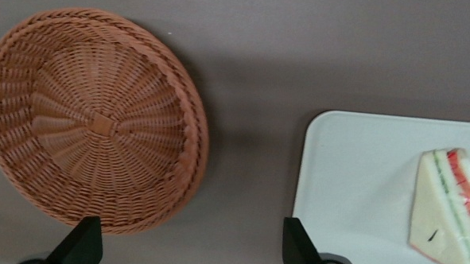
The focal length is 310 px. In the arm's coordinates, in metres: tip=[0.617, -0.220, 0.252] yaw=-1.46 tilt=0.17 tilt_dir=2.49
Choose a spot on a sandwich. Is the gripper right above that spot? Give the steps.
Sandwich: at (445, 209)
Where the gripper would land: (230, 107)
Error right in the picture ≈ 0.260 m
Error up in the picture ≈ -0.109 m
Picture right, in the arm's axes = (cos(yaw), sin(yaw)) = (cos(-1.46), sin(-1.46)) = (0.111, -0.994)
Picture up, in the arm's axes = (-sin(yaw), cos(yaw)) = (0.994, 0.111)
Move = error right × picture right + error up × picture up = 0.260 × (0.111, -0.994) + (-0.109) × (0.994, 0.111) = (-0.079, -0.271) m
Goal = tip + move = (0.617, -0.220) + (-0.079, -0.271) = (0.538, -0.491) m
Length of the move = √((-0.079)² + (-0.271)²) = 0.282 m
Lined up (within 0.02 m)? 0.282 ≥ 0.02, so no
